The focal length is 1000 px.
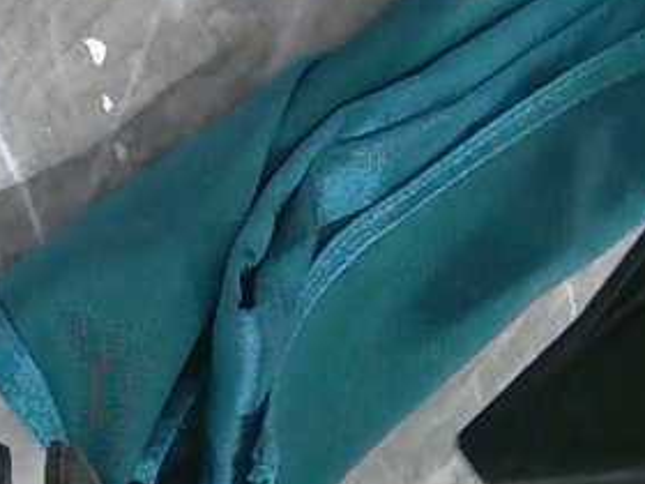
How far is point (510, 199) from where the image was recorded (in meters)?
0.242

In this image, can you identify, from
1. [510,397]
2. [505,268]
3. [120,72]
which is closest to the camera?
[510,397]

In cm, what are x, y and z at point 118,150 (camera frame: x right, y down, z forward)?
(-4.1, -1.9, 20.1)

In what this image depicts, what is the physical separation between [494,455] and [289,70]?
0.084 m

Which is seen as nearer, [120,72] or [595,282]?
[120,72]

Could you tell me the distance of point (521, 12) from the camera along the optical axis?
22.7 cm

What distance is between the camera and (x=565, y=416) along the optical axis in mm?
166

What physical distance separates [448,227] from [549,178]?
2.8 cm

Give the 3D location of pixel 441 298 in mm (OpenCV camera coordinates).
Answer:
(26, 13, 240)

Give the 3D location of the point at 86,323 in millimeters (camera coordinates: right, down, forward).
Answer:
(-43, 15, 180)

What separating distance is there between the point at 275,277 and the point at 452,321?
6.2 cm

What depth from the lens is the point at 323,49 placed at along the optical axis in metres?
0.217

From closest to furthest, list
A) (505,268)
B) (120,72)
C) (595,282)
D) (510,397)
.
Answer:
(510,397), (120,72), (505,268), (595,282)

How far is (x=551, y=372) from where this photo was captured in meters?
0.172

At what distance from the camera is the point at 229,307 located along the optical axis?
18.9 cm

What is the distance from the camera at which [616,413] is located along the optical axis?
0.161 m

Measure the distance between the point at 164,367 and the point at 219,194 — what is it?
35mm

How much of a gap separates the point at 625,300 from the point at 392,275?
68 millimetres

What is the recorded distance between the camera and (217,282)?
19.2cm

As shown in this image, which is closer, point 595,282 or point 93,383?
point 93,383

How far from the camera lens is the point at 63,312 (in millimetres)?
178

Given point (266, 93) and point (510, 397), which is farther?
point (266, 93)

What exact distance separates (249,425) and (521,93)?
93 millimetres
